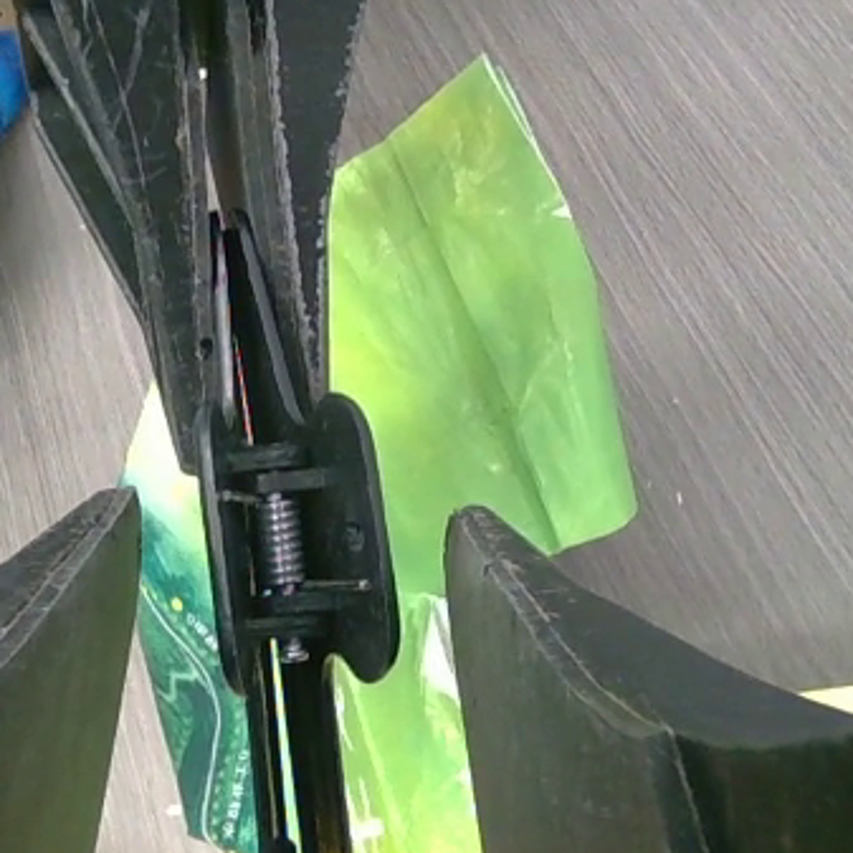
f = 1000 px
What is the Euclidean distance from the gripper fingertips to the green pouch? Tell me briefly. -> Looks like 13.3cm.
